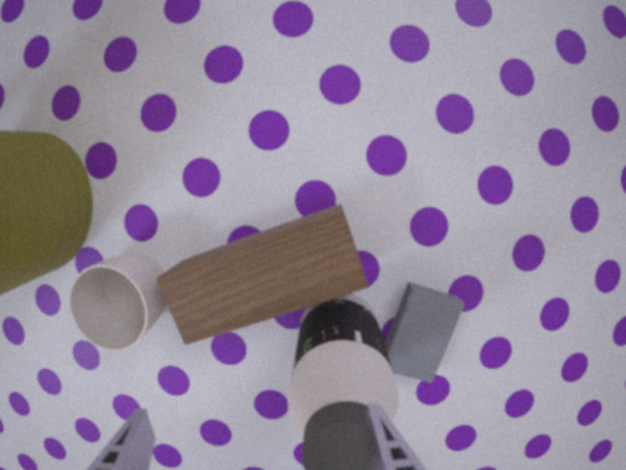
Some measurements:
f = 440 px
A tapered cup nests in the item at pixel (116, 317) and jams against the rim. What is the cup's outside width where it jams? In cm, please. 5
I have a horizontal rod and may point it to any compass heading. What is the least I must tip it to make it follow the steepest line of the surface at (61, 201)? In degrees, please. 90
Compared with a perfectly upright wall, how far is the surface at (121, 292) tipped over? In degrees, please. 90
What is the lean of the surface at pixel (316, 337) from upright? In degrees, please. 0
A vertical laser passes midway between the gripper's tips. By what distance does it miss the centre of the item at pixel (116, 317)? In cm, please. 10
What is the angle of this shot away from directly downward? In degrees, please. 9
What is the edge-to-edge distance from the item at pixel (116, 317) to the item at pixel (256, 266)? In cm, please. 1
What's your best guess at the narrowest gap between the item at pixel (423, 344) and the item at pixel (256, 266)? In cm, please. 3
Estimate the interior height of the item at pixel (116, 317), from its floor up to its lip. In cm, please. 4
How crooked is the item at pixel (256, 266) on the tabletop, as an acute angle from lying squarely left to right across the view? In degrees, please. 19
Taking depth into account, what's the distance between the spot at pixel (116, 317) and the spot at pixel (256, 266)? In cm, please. 11
